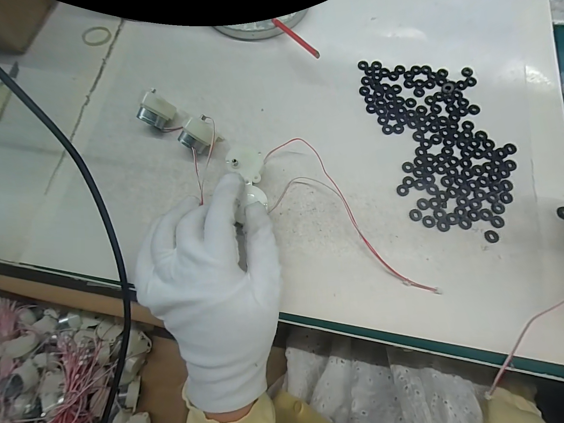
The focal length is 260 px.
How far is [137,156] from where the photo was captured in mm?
252

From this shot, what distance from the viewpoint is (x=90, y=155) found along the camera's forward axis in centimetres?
25.2

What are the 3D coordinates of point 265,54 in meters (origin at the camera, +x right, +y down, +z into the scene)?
(-0.018, -0.172, 0.281)

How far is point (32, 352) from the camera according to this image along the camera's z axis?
14.06 inches

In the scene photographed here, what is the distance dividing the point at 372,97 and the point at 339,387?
33.2 cm

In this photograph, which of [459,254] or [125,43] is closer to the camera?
[459,254]

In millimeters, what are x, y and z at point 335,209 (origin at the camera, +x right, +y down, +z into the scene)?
(49, -2, 231)

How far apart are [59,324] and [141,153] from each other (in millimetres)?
318

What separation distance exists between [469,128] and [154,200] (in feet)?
1.003

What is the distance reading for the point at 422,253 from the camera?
216 millimetres

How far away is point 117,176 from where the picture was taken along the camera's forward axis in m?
0.244

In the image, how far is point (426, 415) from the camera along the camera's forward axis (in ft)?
0.736

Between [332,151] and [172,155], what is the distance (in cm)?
15.5

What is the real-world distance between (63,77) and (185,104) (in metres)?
0.147

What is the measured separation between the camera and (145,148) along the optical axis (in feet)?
0.832

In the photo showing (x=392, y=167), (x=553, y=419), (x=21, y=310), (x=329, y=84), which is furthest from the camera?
(x=553, y=419)

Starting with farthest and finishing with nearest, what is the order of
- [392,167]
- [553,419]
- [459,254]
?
[553,419] > [392,167] > [459,254]

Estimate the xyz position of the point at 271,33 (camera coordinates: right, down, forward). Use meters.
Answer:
(-0.011, -0.196, 0.284)

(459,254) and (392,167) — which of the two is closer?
(459,254)

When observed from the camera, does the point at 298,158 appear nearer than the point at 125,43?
Yes

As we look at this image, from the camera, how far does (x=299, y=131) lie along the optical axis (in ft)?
0.830

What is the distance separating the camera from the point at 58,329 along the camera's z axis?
0.378 metres

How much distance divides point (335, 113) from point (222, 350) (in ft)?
0.751
